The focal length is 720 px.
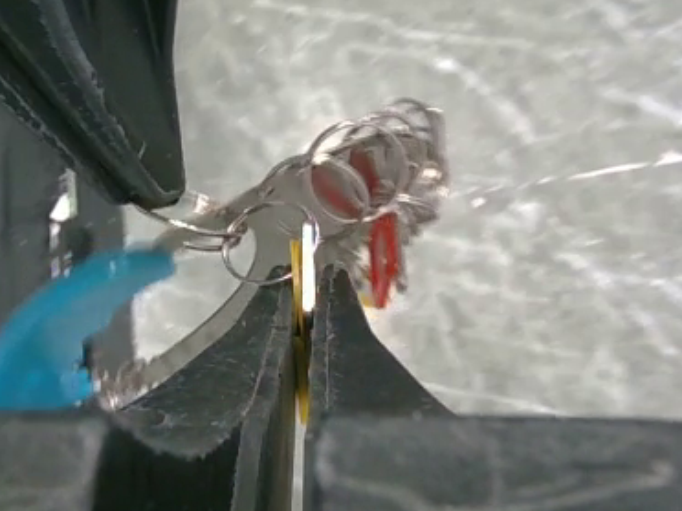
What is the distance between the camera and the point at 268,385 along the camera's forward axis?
0.290 ft

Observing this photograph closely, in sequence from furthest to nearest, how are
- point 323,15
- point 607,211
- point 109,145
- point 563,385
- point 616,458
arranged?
point 323,15
point 607,211
point 563,385
point 109,145
point 616,458

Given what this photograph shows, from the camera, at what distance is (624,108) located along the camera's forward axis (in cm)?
56.9

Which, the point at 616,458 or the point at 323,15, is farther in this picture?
the point at 323,15

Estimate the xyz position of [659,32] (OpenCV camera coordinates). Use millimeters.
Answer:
(270, -190, 598)

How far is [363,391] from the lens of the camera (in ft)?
0.283

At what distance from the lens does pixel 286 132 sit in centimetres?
54.2

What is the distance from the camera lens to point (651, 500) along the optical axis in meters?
0.033

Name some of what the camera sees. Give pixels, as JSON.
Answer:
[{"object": "red key", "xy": [380, 259]}, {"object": "keyring", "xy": [371, 151]}]

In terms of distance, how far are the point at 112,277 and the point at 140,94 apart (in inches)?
1.68

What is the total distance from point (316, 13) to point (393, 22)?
6.4 cm

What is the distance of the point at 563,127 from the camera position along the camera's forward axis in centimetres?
56.0

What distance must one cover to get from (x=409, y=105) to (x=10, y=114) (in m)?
0.302

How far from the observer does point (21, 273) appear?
49.1 cm

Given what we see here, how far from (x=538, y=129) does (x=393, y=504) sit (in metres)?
0.558

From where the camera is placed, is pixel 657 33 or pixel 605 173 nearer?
pixel 605 173

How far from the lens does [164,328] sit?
0.487 meters

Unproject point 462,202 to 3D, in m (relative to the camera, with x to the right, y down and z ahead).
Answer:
(0.090, -0.040, 0.532)
